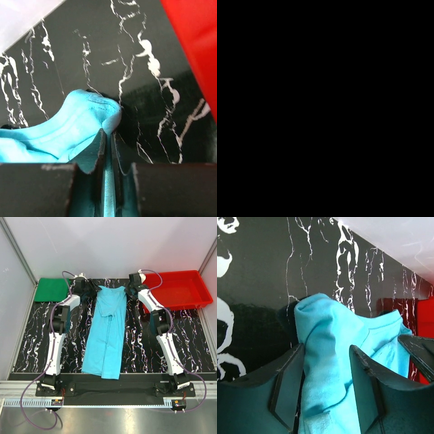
- In this image, which is closer: point [344, 383] or the cyan shirt seen at [328, 321]?
= cyan shirt seen at [328, 321]
- In this image, which is closer: point [413, 326] or point [368, 395]?
= point [368, 395]
- In this image, which is closer: point [273, 418] or point [307, 368]?
= point [273, 418]
- In this image, which is closer: point [319, 351] or point [260, 322]?
= point [260, 322]
- Please compute the straight-line distance between point [260, 322] and the cyan shirt seen at [328, 321]. [millimetres] Just the number.
= 54
- Tell me the distance between point [413, 326] and point [368, 395]. [millimetres] Just the number.
= 304
